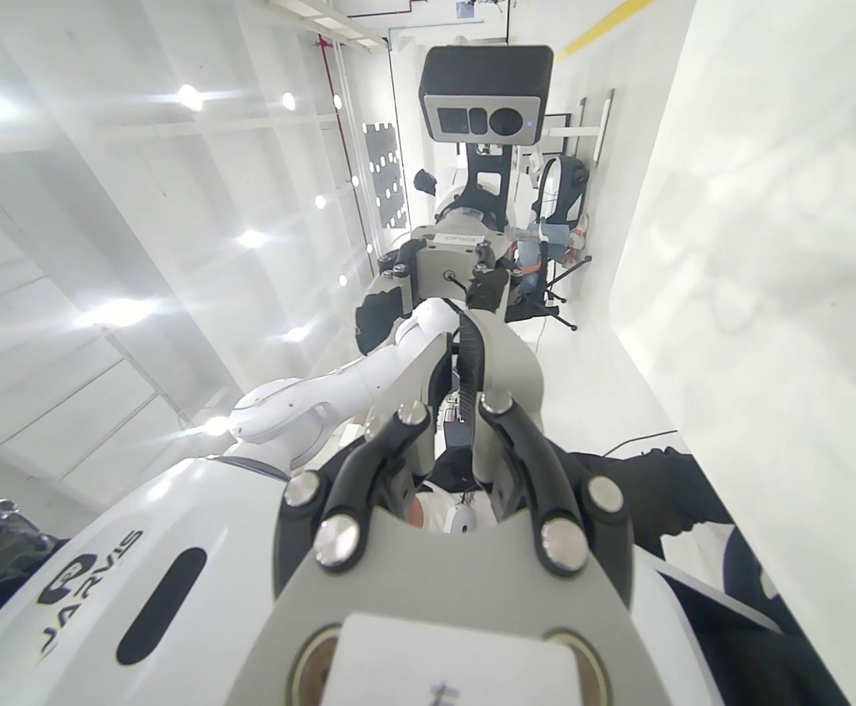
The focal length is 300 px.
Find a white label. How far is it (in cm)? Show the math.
Location: (388, 660)
Edge pixels: (334, 659), (574, 659)
Apparent size = 574 − 334 = 240 px
Physical size ≈ 3.6 cm
Distance from the camera = focal length × physical size / apparent size = 300 × 3.6 / 240 = 4.5 cm
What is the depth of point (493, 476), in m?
0.089
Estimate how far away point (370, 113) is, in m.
5.608
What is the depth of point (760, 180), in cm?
25.0
